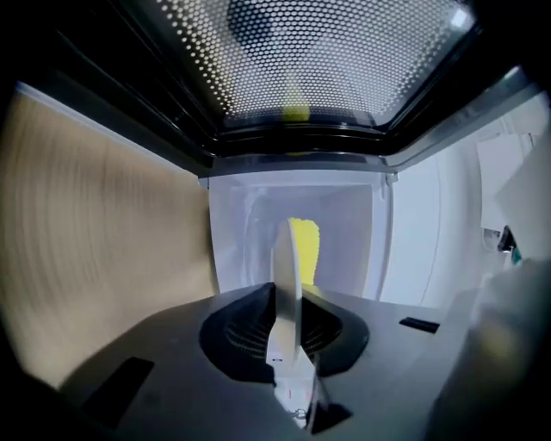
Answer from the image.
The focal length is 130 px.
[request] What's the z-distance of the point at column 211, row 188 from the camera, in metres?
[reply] about 0.140 metres
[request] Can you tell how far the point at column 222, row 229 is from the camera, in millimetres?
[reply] about 149 millimetres
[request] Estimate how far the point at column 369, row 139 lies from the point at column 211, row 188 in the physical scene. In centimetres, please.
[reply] about 16.1 centimetres
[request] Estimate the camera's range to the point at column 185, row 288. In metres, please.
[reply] about 0.118 metres
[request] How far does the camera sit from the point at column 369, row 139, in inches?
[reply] about 2.9 inches
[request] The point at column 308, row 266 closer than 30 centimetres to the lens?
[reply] yes
